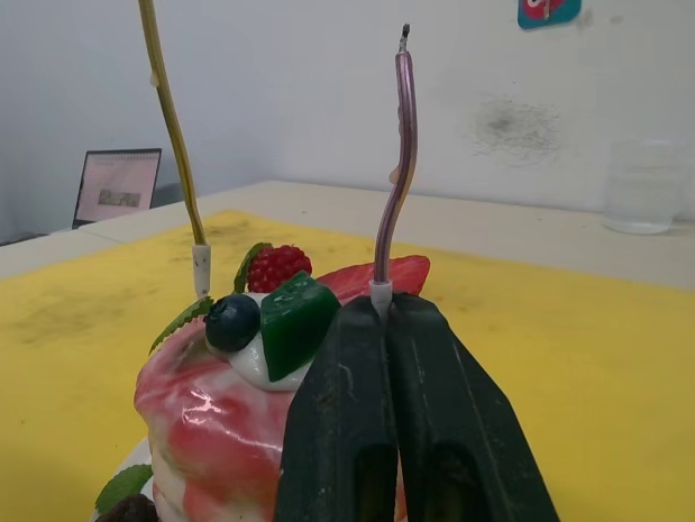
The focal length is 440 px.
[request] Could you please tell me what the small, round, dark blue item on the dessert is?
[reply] It is a blueberry.
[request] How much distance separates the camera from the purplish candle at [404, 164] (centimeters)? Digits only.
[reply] 8.8
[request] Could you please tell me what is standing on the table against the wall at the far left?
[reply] A small desk calendar is standing there.
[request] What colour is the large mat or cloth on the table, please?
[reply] It is yellow.
